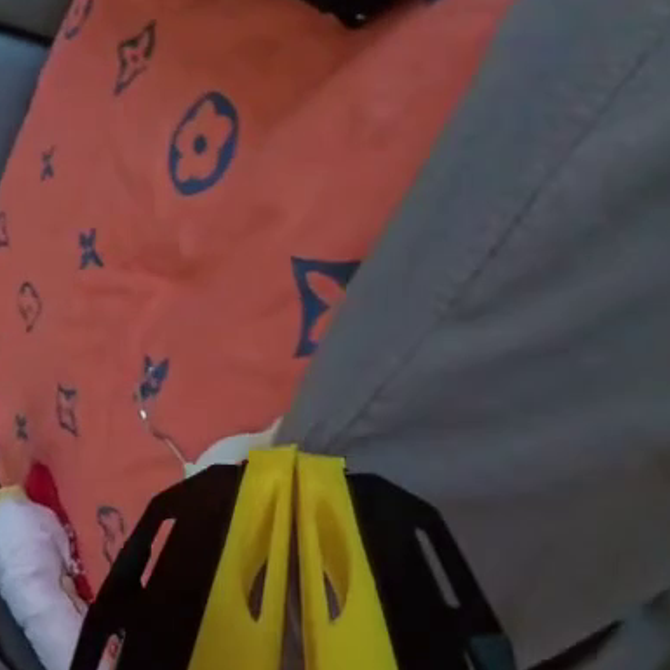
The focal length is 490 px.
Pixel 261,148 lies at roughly 295 millimeters from the camera.
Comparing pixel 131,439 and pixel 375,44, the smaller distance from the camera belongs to pixel 375,44.
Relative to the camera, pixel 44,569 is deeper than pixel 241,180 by 120 millimeters.
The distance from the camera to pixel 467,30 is 216 millimeters.
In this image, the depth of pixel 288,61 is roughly 284 millimeters.
